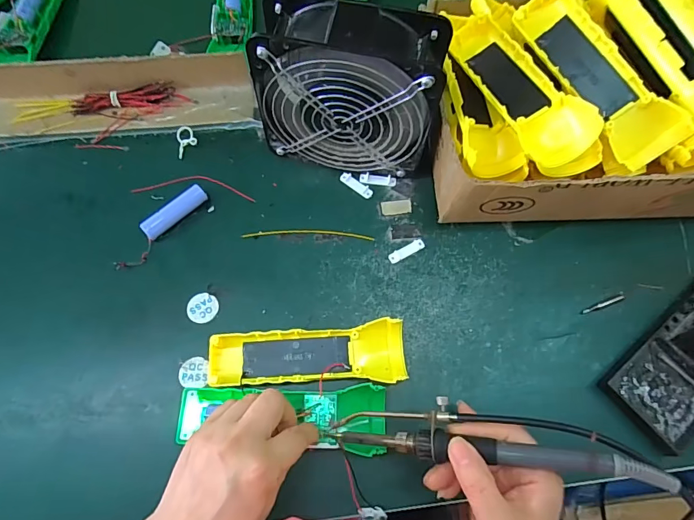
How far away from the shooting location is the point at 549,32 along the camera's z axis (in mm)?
361

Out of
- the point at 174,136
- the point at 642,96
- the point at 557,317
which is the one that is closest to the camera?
the point at 642,96

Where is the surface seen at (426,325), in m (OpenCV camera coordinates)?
(0.073, 0.060, 0.383)

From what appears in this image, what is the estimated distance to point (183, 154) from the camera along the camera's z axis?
0.437m

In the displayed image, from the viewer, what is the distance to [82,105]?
1.441 feet

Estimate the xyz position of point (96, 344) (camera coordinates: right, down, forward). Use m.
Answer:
(-0.217, 0.073, 0.364)

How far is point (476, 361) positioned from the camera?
37.4 centimetres

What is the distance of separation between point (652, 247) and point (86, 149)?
23.17 inches

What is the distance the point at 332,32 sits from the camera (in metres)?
0.303

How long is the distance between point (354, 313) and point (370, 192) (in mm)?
127

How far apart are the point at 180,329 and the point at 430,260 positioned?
0.782ft

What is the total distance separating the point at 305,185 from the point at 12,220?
288 mm

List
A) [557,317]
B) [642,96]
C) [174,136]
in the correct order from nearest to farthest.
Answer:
[642,96] < [557,317] < [174,136]

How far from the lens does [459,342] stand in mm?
379

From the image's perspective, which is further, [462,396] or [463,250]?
[463,250]

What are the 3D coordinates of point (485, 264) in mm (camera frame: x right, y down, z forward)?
(134, 5, 405)

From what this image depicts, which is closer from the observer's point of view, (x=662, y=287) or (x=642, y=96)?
(x=642, y=96)

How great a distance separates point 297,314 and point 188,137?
225mm

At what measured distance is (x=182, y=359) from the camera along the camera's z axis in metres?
0.365

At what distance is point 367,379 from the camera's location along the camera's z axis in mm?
341

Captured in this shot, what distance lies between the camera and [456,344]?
378 mm

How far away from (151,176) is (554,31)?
400 mm
